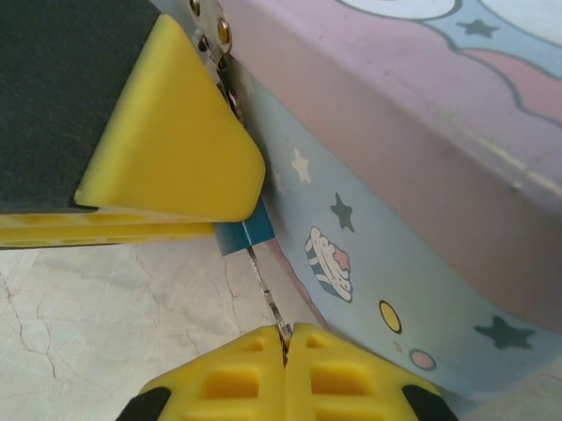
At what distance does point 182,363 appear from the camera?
13.5 centimetres

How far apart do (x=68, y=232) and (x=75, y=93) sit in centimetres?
3.7

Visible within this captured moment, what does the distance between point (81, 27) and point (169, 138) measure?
2.0 centimetres

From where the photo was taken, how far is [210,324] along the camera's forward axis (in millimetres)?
141

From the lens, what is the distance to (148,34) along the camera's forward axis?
0.059m

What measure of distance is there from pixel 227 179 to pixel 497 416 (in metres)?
0.105

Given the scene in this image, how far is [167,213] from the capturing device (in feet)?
0.208

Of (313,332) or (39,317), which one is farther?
(39,317)

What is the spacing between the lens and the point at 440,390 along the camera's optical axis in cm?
7.1

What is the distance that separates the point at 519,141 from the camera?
4.0 centimetres

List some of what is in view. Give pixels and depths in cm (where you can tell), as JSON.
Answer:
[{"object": "tin", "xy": [406, 215]}, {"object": "riveted hasp", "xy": [210, 25]}, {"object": "bench", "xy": [85, 337], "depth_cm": 14.9}, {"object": "key", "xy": [267, 295]}, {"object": "padlock", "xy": [243, 236], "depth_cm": 8.7}]

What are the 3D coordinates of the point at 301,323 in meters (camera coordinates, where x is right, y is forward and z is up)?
(0.005, 0.091, -0.028)

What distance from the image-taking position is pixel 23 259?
0.586ft

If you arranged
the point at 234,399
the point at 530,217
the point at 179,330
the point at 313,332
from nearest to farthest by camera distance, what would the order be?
the point at 530,217
the point at 234,399
the point at 313,332
the point at 179,330

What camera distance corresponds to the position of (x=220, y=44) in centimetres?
8.3

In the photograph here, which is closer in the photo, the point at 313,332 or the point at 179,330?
the point at 313,332

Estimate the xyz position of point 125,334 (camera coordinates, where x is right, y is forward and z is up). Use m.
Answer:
(-0.062, 0.146, -0.049)
